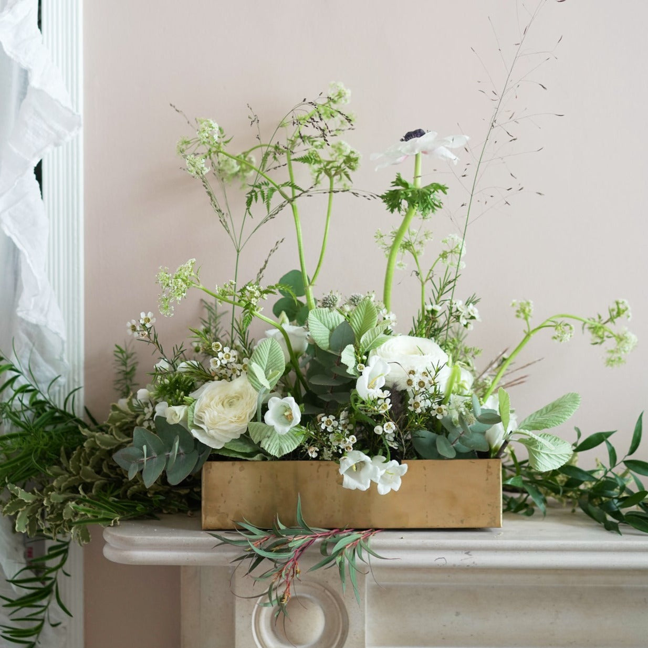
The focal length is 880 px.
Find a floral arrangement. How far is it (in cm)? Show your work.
Pixel: (335, 336)
Edge pixels: (160, 285), (576, 395)
Span in pixels = √((576 - 160)² + (395 - 285)²) = 430 px
Real span ≈ 40.3 cm
Depth = focal length · real span / span in pixels = 880 · 40.3 / 430 = 82.5 cm
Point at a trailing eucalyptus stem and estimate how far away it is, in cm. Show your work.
Pixel: (294, 551)
Edge pixels: (218, 545), (381, 556)
Span in pixels = √((381 - 218)² + (556 - 545)²) = 163 px
Real span ≈ 14.3 cm
Depth = focal length · real span / span in pixels = 880 · 14.3 / 163 = 77.2 cm
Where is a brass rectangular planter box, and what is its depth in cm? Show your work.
Pixel: (347, 505)
Edge pixels: (202, 495), (500, 495)
Span in pixels = 500 - 202 = 298 px
Real span ≈ 27.2 cm
Depth = focal length · real span / span in pixels = 880 · 27.2 / 298 = 80.3 cm
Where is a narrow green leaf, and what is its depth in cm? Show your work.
Pixel: (636, 435)
Edge pixels: (631, 453), (642, 412)
Span in pixels = √((642 - 631)² + (453 - 412)²) = 42 px
Real span ≈ 4.5 cm
Depth = focal length · real span / span in pixels = 880 · 4.5 / 42 = 94.3 cm
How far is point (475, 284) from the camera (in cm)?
102.4
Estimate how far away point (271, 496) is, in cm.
80.4
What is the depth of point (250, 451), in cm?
79.9
